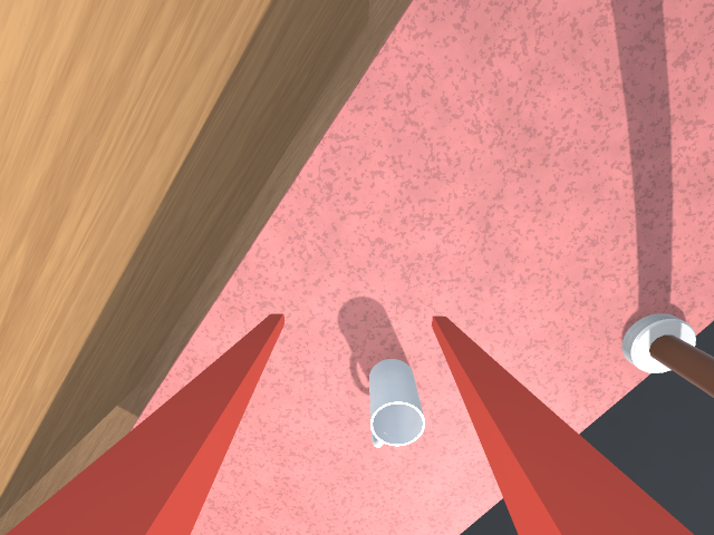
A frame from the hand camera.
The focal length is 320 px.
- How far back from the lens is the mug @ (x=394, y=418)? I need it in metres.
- Roughly 0.475 metres.
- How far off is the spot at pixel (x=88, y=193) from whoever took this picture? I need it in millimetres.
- Estimated at 438 millimetres.
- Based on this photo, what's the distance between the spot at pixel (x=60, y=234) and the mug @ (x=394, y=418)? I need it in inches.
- 20.9 inches or so.
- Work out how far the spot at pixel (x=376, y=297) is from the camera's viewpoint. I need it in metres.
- That's 0.474 metres.
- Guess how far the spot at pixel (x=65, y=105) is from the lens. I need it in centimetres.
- 32.8 centimetres from the camera.
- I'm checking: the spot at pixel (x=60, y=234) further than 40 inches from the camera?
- no
